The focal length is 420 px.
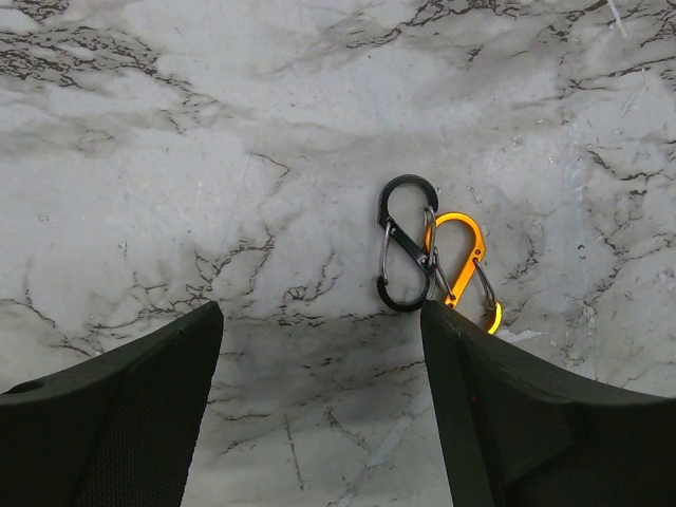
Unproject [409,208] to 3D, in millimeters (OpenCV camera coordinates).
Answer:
(26, -19, 159)

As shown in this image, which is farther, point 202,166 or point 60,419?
point 202,166

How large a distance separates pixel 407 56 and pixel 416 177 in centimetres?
4.6

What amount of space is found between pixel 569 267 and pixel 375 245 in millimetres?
78

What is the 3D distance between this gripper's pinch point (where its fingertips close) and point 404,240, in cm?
4.0

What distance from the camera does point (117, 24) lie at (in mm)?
150

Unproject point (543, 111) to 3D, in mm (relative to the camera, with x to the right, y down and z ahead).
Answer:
(78, -57, 159)

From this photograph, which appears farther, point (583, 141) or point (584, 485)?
point (583, 141)

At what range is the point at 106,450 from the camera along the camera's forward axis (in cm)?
7.3

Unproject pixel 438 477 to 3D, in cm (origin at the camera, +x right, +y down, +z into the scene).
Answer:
(4.0, 8.9, 16.7)

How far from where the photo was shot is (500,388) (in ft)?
0.26

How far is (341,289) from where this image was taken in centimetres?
16.0

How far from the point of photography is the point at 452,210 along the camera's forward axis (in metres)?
0.16

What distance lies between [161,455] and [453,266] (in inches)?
4.54

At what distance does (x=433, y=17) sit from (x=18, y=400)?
0.550 ft

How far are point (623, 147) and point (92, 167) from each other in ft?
0.67

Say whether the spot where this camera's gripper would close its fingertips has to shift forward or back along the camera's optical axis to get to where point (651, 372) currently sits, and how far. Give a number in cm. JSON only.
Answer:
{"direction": "forward", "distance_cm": 1.9}

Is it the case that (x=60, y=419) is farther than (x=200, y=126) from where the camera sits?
No

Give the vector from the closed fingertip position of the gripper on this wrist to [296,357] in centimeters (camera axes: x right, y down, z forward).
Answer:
(-1.1, 2.0, 1.2)

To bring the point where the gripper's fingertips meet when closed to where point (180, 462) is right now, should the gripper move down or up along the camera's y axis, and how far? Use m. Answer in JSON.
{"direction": "down", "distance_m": 0.035}

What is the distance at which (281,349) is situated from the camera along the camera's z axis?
161mm

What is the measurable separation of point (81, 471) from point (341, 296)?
105mm

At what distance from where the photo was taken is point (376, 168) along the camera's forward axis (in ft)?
0.52

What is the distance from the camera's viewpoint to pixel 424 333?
0.14 m

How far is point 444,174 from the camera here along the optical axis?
6.25 inches
